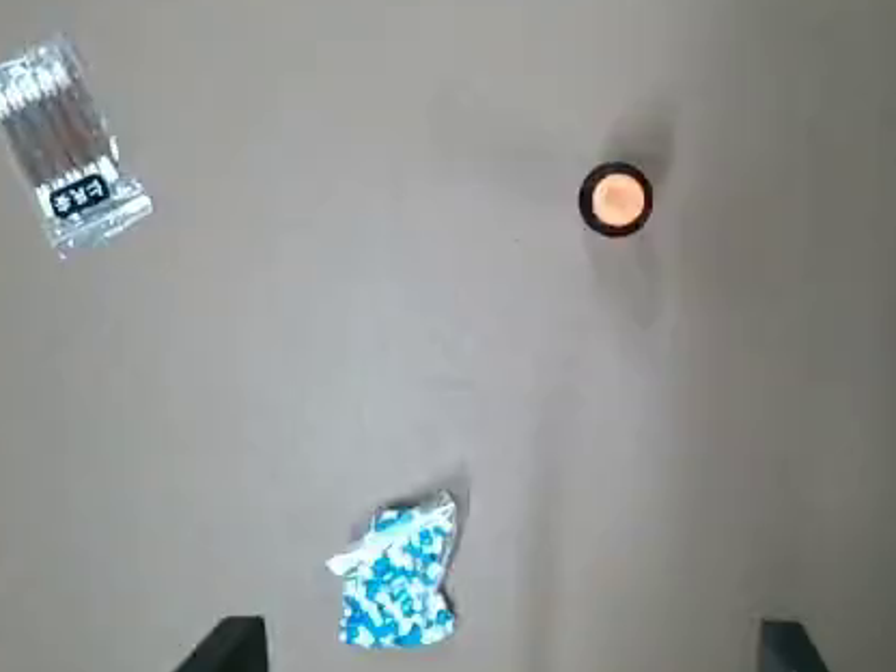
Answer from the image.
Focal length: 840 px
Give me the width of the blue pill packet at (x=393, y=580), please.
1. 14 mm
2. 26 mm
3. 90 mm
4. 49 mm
3
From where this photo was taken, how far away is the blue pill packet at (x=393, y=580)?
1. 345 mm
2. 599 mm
2
